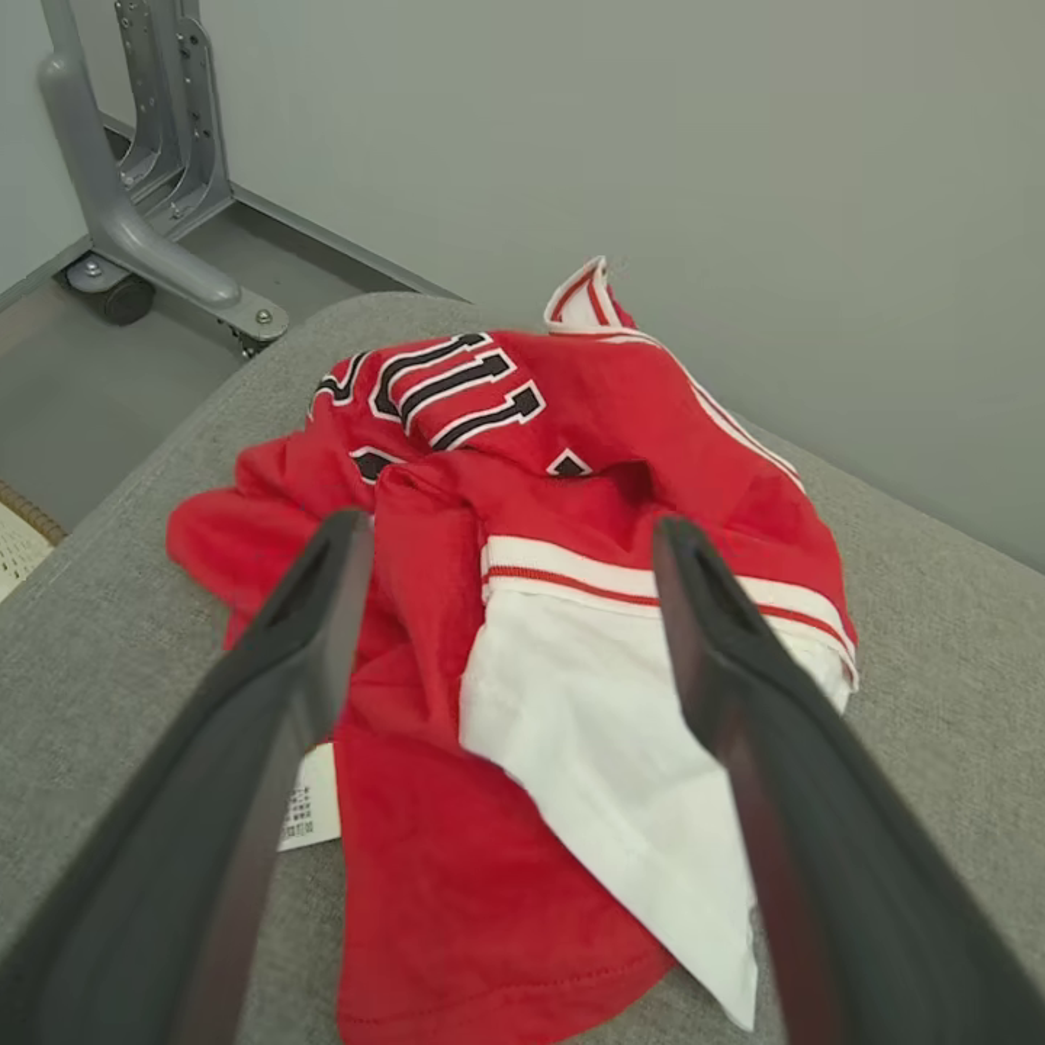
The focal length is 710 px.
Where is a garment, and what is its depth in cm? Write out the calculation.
Location: (520, 444)
Opposite edges: (428, 341), (655, 978)
Span in the image = √((655 - 428)² + (978 - 341)²) = 676 px
Physical span ≈ 20.5 cm
Distance = focal length × physical span / span in the image = 710 × 20.5 / 676 = 21.5 cm
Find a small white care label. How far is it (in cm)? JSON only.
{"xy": [312, 817], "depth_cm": 19.5}
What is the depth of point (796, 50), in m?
0.357
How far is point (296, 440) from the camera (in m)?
0.252
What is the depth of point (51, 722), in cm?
21.4
